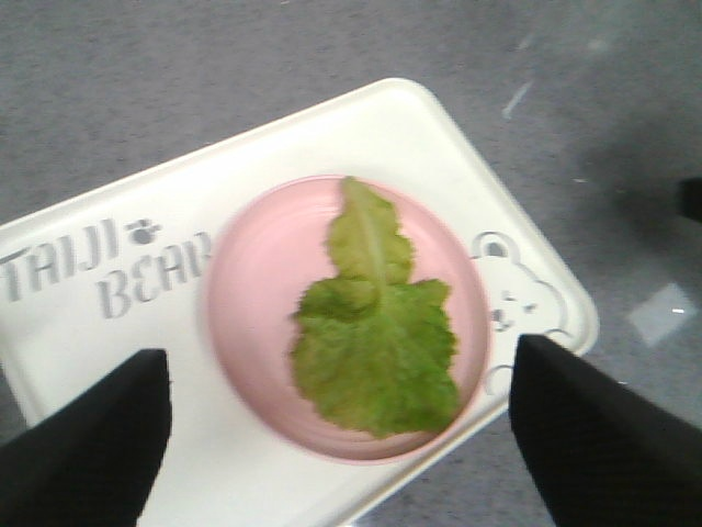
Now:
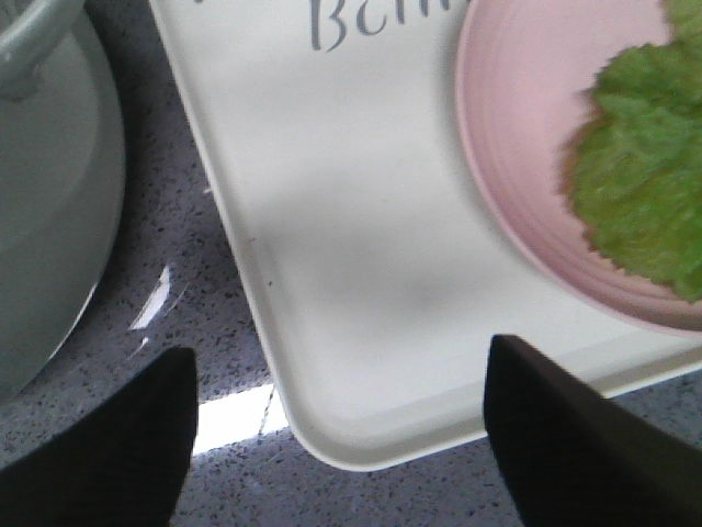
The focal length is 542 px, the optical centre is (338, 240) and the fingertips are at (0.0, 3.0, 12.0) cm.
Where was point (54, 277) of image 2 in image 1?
out of view
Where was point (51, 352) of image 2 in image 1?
out of view
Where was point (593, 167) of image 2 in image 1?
[304, 362]
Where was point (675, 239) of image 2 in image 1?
[364, 398]
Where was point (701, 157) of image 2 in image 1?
[363, 344]
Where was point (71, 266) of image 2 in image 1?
out of view
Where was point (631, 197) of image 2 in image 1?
[332, 377]
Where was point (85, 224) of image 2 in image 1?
out of view
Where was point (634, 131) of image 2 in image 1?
[320, 336]
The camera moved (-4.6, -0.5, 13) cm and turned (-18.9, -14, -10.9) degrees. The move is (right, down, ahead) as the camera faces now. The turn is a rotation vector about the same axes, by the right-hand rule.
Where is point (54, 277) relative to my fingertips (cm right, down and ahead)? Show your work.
In image 1: out of view, so can't triangulate
Depth ≈ 21.4 cm
Right of the camera = (x - centre x) · depth / focal length = (54 - 338) · 21.4 / 542 = -11.2 cm
Down from the camera = (y - centre y) · depth / focal length = (277 - 240) · 21.4 / 542 = 1.5 cm
From the fingertips = (right, down, depth) - fingertips = (-11.2, 1.5, 21.4) - (0.0, 3.0, 12.0) = (-11.2, -1.5, 9.4) cm
Between the fingers? no
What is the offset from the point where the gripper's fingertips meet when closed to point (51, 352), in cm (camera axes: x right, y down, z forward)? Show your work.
In image 1: out of view, so can't triangulate
Depth ≈ 21.0 cm
Right of the camera = (x - centre x) · depth / focal length = (51 - 338) · 21.0 / 542 = -11.1 cm
Down from the camera = (y - centre y) · depth / focal length = (352 - 240) · 21.0 / 542 = 4.3 cm
From the fingertips = (right, down, depth) - fingertips = (-11.1, 4.3, 21.0) - (0.0, 3.0, 12.0) = (-11.1, 1.3, 9.0) cm
Between the fingers? no
